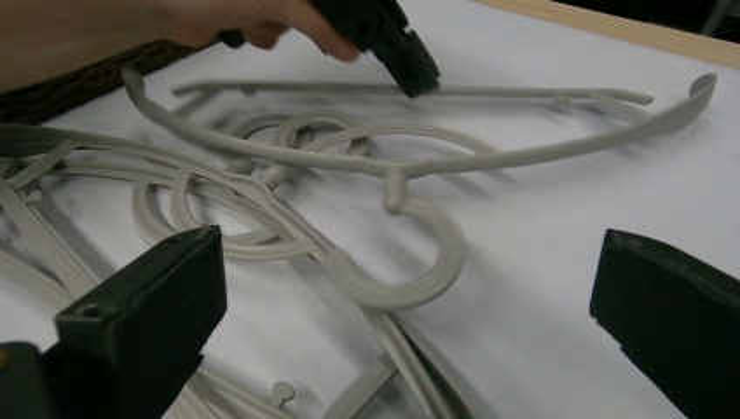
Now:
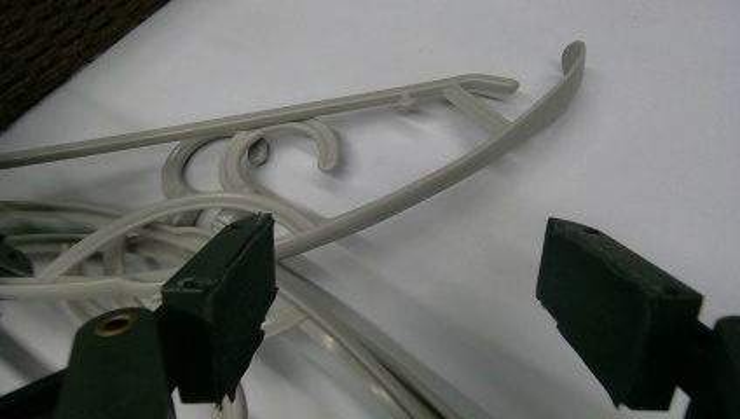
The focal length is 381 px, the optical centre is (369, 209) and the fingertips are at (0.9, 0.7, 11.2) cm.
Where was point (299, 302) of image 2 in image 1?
[317, 237]
